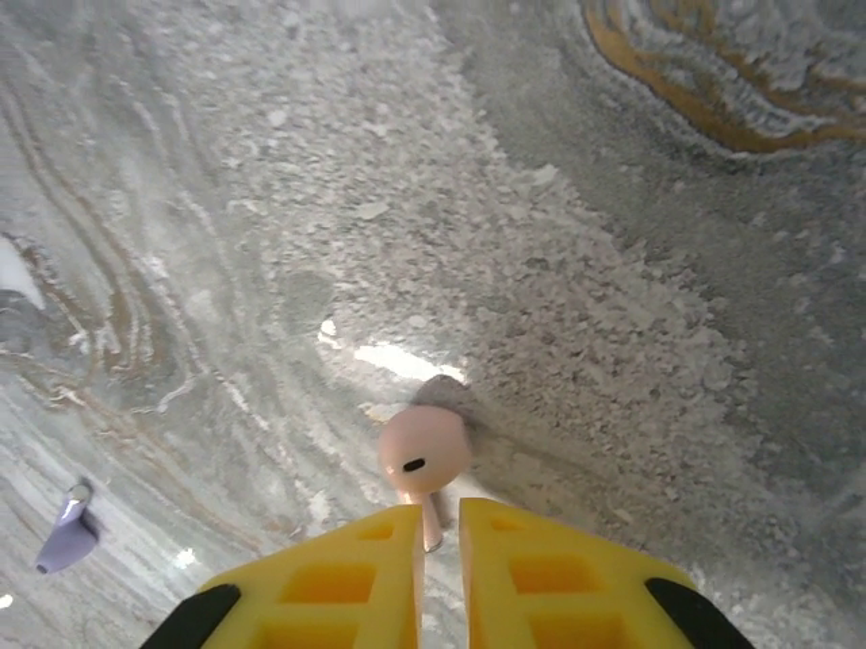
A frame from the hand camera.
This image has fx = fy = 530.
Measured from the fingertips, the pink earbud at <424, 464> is 13 millimeters away.
